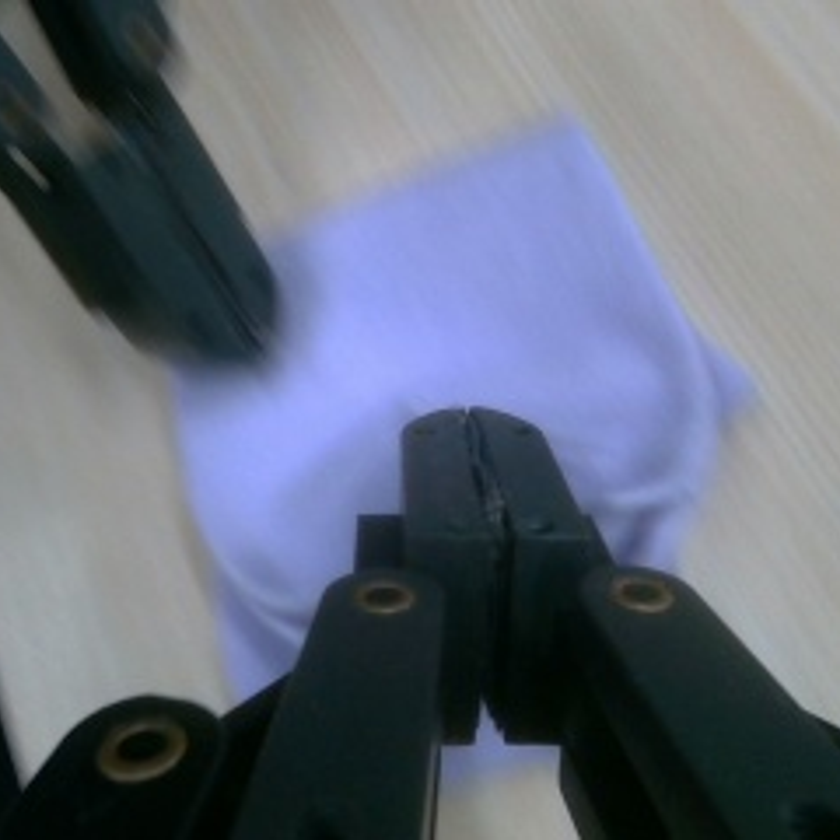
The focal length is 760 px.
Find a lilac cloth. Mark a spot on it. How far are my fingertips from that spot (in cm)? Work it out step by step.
Where the fingertips would meet: at (454, 464), depth ≈ 11.2 cm
Lilac cloth: at (474, 292), depth ≈ 14.9 cm
Forward = object depth − fingertip depth = 14.9 − 11.2 = 3.7 cm
Right of the fingertips ≈ 0.7 cm
Down from the fingertips ≈ -3.1 cm
Total distance = √(forward² + right² + down²) = √(3.7² + 0.7² + (-3.1)²) = 4.9 cm
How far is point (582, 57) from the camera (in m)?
0.168
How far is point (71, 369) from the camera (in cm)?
14.6
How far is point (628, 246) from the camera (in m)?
0.149
